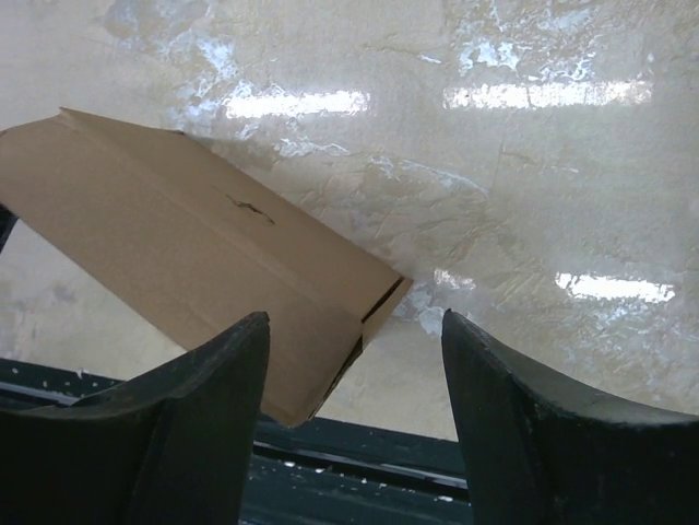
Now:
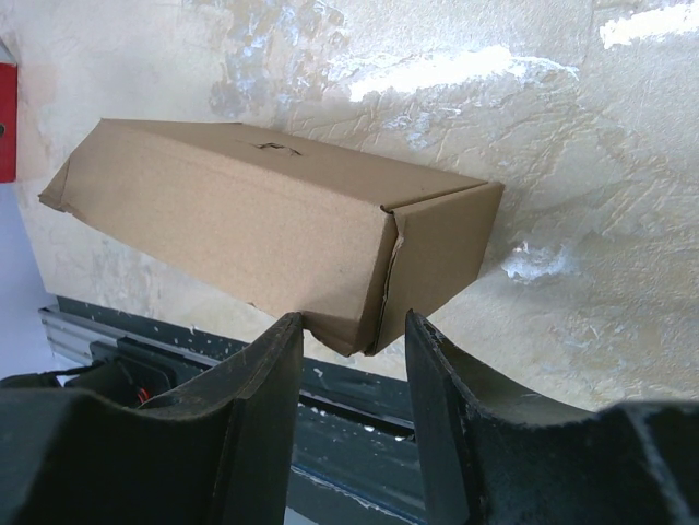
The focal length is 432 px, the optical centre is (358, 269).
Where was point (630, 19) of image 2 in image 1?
[523, 166]
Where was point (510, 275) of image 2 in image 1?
[428, 332]
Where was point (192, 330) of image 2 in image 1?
[80, 374]
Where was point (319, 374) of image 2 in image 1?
hidden
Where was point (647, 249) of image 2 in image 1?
[525, 319]
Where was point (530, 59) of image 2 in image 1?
[455, 176]
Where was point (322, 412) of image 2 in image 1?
hidden
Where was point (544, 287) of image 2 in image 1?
hidden
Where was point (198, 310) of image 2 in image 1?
[91, 352]
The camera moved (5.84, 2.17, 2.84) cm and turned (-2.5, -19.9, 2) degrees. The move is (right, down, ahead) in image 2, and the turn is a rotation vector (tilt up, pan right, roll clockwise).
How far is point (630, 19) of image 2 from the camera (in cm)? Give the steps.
Same point in image 1: (523, 166)
Lens distortion: small
Without the rotation = (523, 166) rotated by (2.5, 19.9, -2) degrees = (730, 109)
Parallax in x = 730 - 630 = 100 px
Pixels from centre = 730 - 358 = 372 px
Depth = (focal length * move right - pixels from centre * move ahead) / parallax = (432 * 5.84 - 372 * 2.84) / 100 = (2522.88 - 1056.48) / 100 = 1466.4 / 100 = 14.7 cm
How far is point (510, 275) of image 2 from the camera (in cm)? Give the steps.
Same point in image 1: (428, 332)
Lens distortion: small
Without the rotation = (428, 332) rotated by (2.5, 19.9, -2) degrees = (600, 314)
Parallax in x = 600 - 510 = 90 px
Pixels from centre = 600 - 358 = 242 px
Depth = (focal length * move right - pixels from centre * move ahead) / parallax = (432 * 5.84 - 242 * 2.84) / 90 = (2522.88 - 687.28) / 90 = 1835.6 / 90 = 20.4 cm
